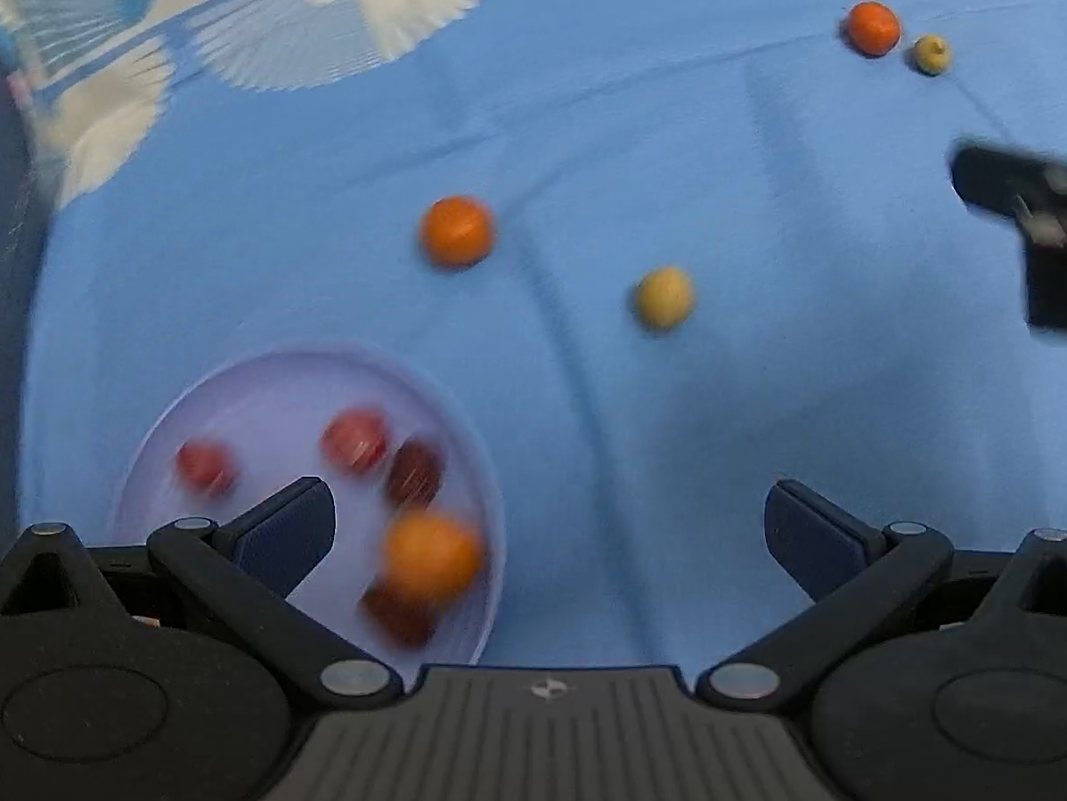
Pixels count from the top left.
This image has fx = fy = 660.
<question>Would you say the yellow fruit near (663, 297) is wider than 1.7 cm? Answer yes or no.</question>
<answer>Yes.</answer>
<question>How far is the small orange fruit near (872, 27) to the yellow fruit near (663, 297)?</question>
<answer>Approximately 24.9 cm.</answer>
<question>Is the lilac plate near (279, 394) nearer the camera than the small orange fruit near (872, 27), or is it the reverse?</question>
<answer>The lilac plate.</answer>
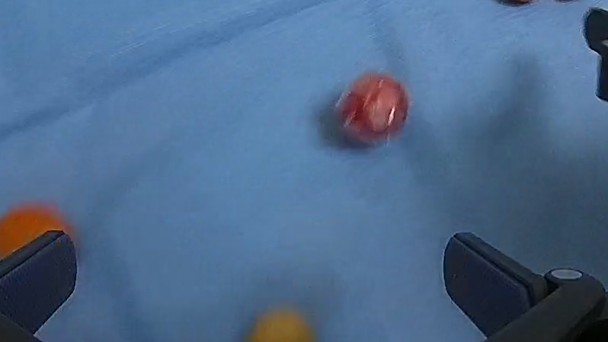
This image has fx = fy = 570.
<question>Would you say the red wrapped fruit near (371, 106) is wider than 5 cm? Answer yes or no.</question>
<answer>No.</answer>
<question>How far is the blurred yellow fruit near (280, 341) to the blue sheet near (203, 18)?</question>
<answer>Approximately 16.9 cm.</answer>
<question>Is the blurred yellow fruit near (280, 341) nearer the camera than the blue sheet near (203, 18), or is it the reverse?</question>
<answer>The blurred yellow fruit.</answer>
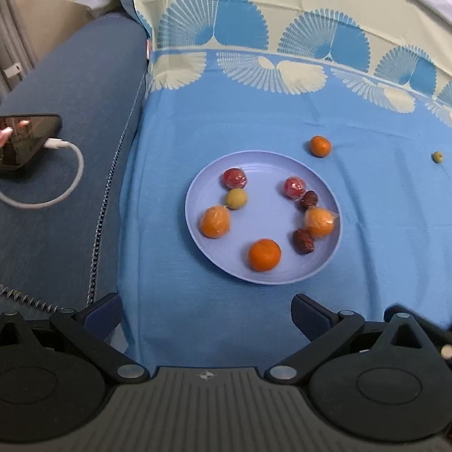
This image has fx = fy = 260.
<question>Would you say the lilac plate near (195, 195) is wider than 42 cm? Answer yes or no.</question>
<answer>No.</answer>
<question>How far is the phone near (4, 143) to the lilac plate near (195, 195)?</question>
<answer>Approximately 23.9 cm.</answer>
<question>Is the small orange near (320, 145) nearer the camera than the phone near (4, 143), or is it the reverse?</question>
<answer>The phone.</answer>
